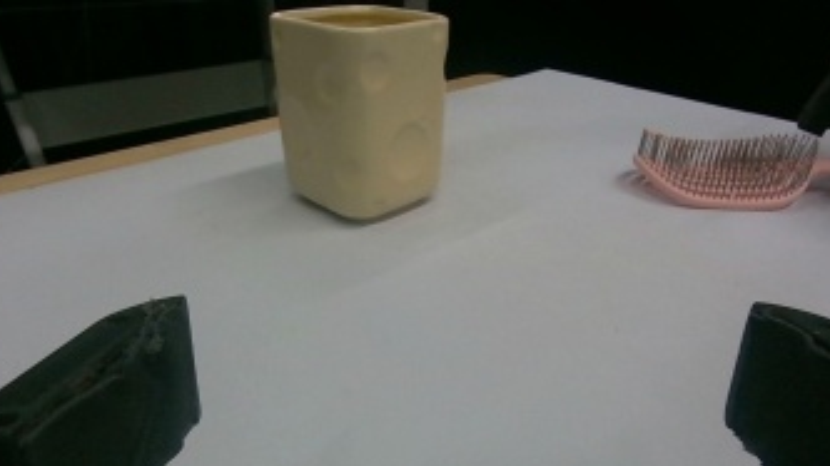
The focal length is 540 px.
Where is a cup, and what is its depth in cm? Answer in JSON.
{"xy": [360, 105], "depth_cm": 28.6}
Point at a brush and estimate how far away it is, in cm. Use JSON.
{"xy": [729, 170], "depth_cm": 37.3}
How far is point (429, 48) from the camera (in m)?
0.299
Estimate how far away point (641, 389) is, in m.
0.220
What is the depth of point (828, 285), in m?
0.290
